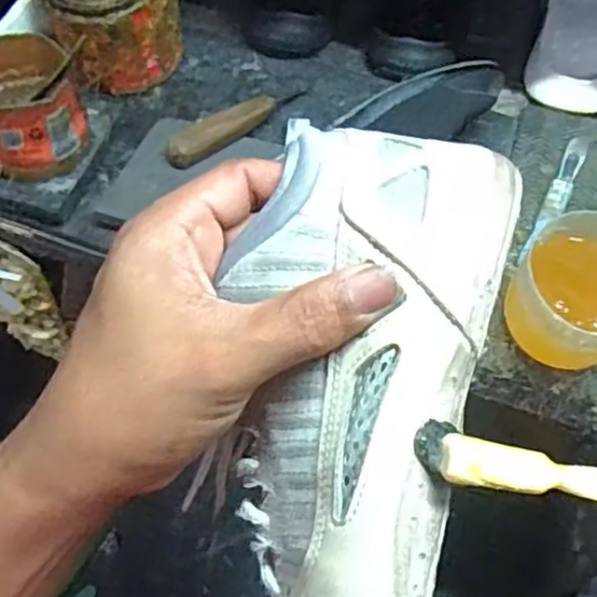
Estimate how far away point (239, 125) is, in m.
0.554
